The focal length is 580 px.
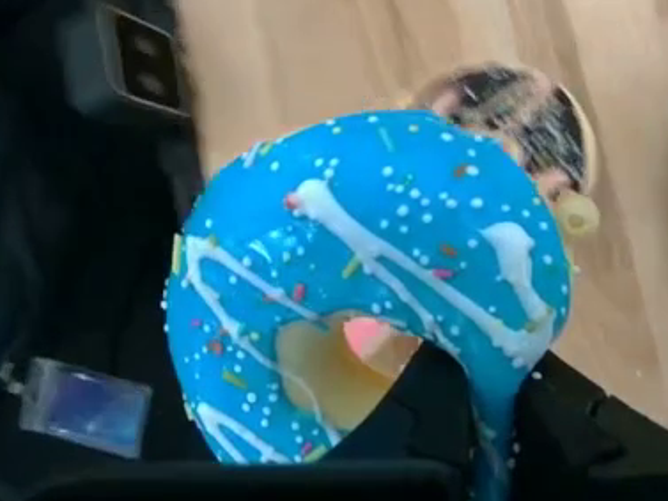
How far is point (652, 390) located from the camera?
0.210 meters

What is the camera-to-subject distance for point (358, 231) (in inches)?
3.29

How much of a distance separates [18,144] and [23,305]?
15.0 cm

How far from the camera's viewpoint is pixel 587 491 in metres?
0.053

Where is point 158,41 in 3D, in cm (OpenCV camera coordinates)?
(-8.2, -10.0, 28.7)

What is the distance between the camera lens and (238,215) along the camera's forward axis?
9.2 centimetres

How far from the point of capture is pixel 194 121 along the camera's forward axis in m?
0.301

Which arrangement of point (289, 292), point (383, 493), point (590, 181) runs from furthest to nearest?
1. point (590, 181)
2. point (289, 292)
3. point (383, 493)

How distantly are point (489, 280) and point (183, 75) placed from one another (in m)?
0.254

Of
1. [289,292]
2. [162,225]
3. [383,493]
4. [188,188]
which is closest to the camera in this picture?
[383,493]

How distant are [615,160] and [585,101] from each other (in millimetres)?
28

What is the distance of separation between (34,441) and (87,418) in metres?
0.068

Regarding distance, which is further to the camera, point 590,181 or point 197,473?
point 590,181

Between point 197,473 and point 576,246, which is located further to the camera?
point 576,246

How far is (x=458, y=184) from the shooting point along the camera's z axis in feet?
0.262

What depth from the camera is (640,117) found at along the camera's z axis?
214 millimetres

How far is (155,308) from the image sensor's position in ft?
1.870

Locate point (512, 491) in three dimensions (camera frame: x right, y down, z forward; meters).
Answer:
(0.026, 0.035, 0.080)

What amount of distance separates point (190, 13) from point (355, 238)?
0.265m

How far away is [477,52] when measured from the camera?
0.798 ft

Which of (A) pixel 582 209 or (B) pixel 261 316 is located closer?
(B) pixel 261 316

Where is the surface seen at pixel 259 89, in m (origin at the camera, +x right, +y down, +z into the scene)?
(-0.035, -0.079, 0.289)
